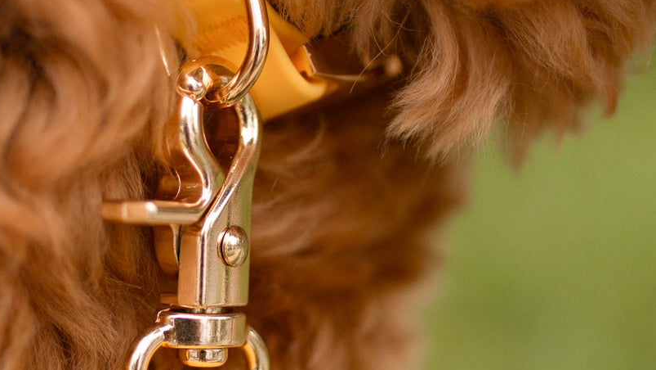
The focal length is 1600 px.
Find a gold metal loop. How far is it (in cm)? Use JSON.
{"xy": [208, 336], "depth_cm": 29.3}
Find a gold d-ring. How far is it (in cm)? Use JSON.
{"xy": [253, 38], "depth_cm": 28.8}
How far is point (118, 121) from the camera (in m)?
0.29
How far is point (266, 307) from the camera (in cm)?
32.5
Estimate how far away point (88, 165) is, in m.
0.29
